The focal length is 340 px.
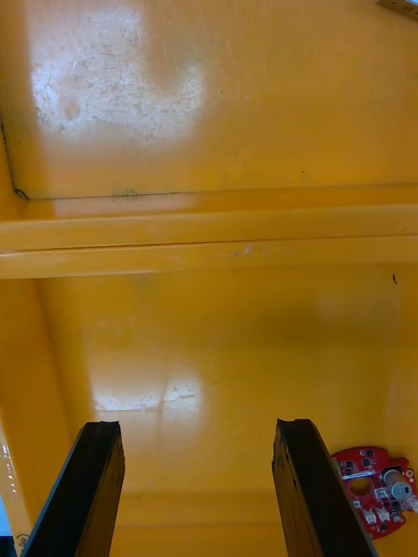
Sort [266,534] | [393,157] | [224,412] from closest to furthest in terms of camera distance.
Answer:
[393,157]
[224,412]
[266,534]

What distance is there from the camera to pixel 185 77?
0.683 ft

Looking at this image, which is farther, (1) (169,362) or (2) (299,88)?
(1) (169,362)

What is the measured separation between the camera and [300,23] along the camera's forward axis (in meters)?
0.20

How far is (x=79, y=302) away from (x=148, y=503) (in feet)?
0.67

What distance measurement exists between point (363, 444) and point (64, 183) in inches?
12.39

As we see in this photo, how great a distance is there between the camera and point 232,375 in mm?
270

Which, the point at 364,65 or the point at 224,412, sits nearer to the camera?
the point at 364,65

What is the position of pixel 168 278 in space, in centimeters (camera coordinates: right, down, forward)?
(-2.3, 0.6, 24.6)

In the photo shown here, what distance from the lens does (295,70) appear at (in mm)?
205

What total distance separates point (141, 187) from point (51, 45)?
3.87 inches

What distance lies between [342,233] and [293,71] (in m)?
0.11

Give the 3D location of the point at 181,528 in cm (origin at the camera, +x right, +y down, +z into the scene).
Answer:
(-1.8, 24.4, 31.9)

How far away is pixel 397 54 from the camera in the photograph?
0.661ft

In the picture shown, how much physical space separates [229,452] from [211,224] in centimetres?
22.0

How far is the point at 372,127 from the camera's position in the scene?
0.21m

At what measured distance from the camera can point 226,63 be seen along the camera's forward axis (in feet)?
0.67

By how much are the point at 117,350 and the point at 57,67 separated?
19.7 centimetres

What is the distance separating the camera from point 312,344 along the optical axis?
26.0cm

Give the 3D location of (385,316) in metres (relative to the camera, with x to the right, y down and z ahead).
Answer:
(0.137, 0.034, 0.252)

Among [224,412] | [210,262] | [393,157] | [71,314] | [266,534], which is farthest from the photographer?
[266,534]

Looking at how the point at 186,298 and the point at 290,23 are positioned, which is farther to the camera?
the point at 186,298

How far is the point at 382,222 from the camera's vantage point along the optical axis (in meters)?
0.17
